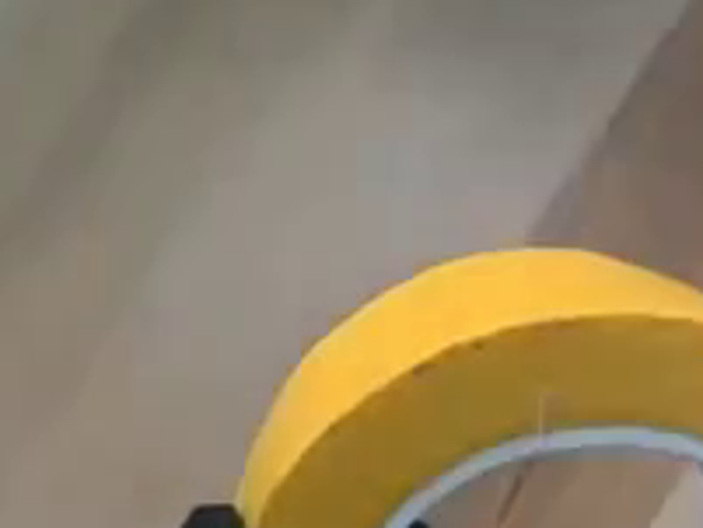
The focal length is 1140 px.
distance from the surface at <361, 152> to the surface at <257, 134> (cm)?
1.7
What's the straight distance from the surface at <554, 491> over to the surface at <505, 393> (cm)?
9.7
Length of the straight line joining the surface at <473, 298> and the surface at <701, 50> (cm)?
11.5
Guess how far the surface at <473, 298> is from the lens. Report lengths in cm.
10.1
How much distance separates the camera from the surface at <554, 491> (cm)?
18.6
Camera distance of the surface at <257, 134> (cm)?
17.9
distance camera the surface at <634, 33>
Report lengths in cm.
19.7
Estimate depth: the surface at <505, 393>. Report lengths in cm.
9.4
